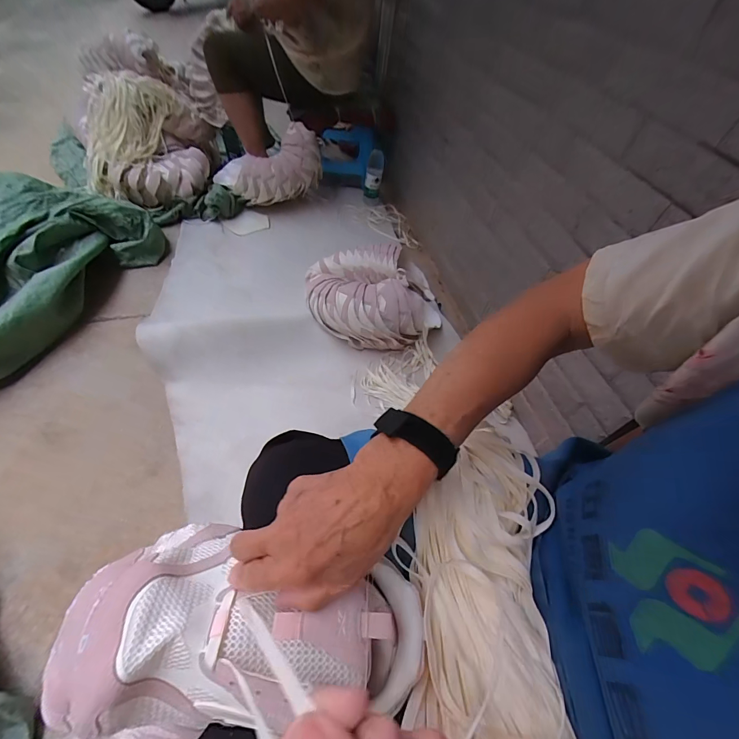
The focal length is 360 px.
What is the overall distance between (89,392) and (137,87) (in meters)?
1.130

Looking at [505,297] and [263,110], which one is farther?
[263,110]

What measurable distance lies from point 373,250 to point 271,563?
94.8 cm

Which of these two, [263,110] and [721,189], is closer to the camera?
[721,189]

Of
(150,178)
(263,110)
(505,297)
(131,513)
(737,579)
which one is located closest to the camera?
(737,579)

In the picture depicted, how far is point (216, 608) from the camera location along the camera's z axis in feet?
0.822

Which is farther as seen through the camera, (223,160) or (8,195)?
(223,160)

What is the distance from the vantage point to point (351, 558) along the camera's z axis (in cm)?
23.3

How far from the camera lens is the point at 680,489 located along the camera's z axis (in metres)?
0.204

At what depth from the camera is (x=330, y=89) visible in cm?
126.8

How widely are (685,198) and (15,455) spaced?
1282mm

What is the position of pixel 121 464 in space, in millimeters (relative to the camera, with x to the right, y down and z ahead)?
(-530, 203, 762)

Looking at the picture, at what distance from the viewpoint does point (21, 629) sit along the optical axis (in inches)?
23.19

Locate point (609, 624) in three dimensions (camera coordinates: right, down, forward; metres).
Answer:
(0.152, 0.161, 0.226)

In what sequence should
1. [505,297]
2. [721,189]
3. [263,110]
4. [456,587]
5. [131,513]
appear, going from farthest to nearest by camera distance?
[263,110], [505,297], [131,513], [721,189], [456,587]

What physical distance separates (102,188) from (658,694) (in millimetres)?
1860

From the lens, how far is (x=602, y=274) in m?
0.257

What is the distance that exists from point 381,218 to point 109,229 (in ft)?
3.130

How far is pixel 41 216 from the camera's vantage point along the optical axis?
1.047m

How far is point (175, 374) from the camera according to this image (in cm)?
90.0

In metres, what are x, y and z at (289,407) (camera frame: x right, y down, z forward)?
(-0.196, 0.092, 0.875)

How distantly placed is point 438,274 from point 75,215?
1145mm

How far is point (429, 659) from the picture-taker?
0.889 ft
